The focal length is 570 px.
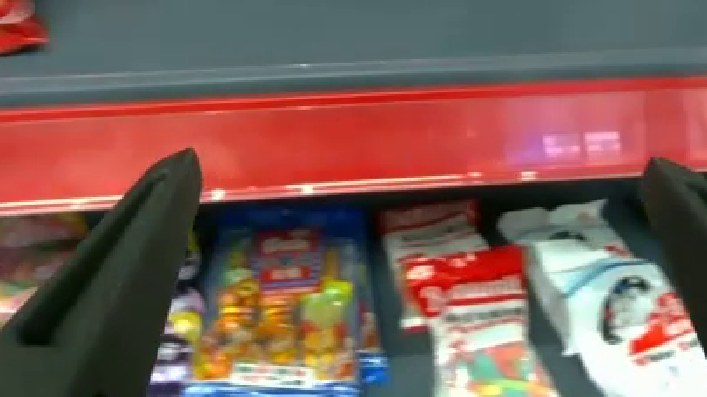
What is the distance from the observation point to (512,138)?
0.717 feet

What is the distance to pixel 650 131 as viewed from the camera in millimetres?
220

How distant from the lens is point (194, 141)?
217mm

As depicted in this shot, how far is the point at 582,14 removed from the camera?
25.0 cm

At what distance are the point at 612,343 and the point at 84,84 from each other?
0.50 meters

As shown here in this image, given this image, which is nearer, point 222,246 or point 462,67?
point 462,67

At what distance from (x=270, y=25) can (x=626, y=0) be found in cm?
16.3

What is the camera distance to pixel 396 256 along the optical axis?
0.62 metres

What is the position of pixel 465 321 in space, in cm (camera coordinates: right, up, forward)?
(10.9, -11.9, 55.3)

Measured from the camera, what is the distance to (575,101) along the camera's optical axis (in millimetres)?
215

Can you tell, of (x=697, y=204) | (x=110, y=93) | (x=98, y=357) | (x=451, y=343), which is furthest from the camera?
(x=451, y=343)

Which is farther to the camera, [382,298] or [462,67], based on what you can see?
[382,298]

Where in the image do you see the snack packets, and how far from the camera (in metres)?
(488, 345), 0.540 metres

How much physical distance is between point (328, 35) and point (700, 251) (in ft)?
0.57

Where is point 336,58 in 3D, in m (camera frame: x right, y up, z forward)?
(-0.006, 0.055, 0.224)

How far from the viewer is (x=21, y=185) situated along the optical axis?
0.22 metres

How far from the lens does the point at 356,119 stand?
0.21 meters

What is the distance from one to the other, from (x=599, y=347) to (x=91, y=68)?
1.611 feet
